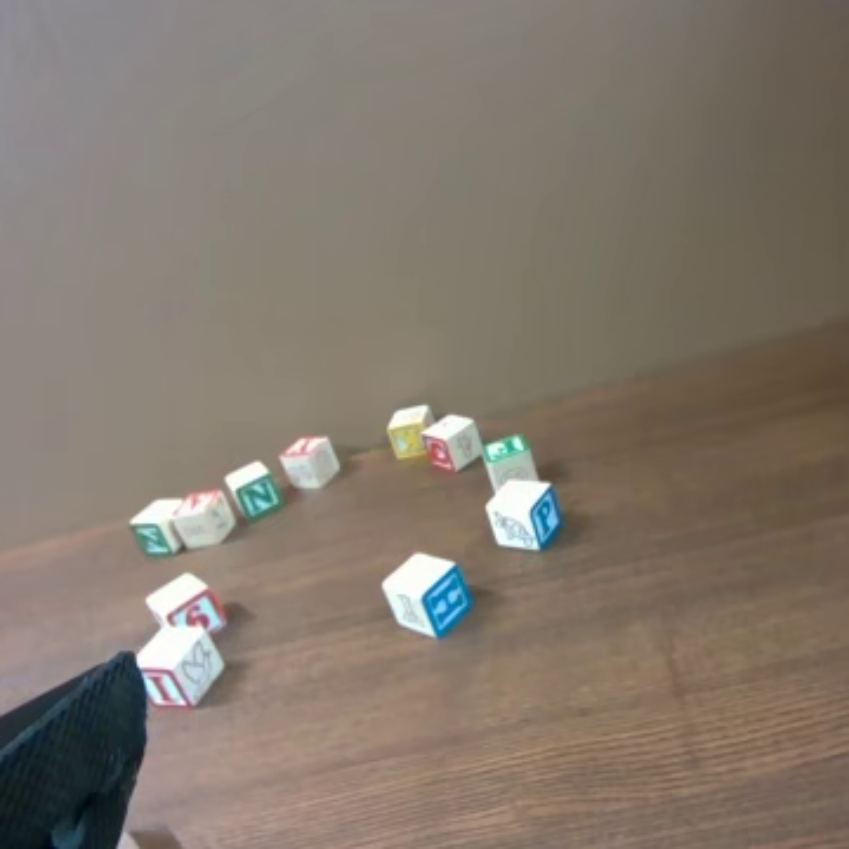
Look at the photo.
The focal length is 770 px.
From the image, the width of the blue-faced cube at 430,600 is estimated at 4.4 cm.
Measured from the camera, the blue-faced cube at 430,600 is 39.3 cm away.
